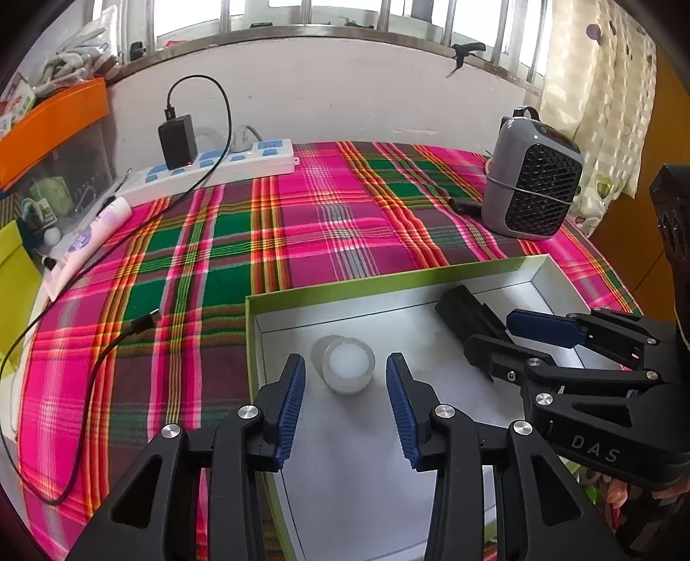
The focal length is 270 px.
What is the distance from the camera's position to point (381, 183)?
11.82 inches

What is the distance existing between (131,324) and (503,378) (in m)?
0.234

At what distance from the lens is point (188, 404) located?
0.124 metres

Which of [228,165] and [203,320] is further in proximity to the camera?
[228,165]

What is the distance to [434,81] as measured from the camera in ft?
1.245

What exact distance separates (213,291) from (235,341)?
0.048 m

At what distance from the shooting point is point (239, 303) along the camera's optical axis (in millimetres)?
171

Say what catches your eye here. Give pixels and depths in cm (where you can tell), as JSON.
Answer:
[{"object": "small white round cup", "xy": [347, 364], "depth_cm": 13.2}, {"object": "white power strip", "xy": [202, 168], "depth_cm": 26.3}, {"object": "black charger", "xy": [178, 140], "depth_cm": 23.9}, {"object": "pink tube", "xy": [86, 241]}, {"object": "green-rimmed box", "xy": [388, 282], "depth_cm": 15.4}]

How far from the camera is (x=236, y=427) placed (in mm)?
69

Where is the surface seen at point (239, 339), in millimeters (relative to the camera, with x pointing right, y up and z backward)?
(-65, -29, -154)

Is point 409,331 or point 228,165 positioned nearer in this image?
point 409,331

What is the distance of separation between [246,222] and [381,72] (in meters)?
0.392

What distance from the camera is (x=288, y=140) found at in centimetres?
32.1

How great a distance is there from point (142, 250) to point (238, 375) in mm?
174

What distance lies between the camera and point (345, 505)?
9.9 centimetres

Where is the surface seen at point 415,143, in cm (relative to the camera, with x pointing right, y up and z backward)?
(14.7, 31.4, -48.2)

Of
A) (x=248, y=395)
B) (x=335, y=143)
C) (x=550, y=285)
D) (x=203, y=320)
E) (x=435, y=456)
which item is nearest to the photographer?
(x=435, y=456)

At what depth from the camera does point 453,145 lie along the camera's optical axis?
496 millimetres
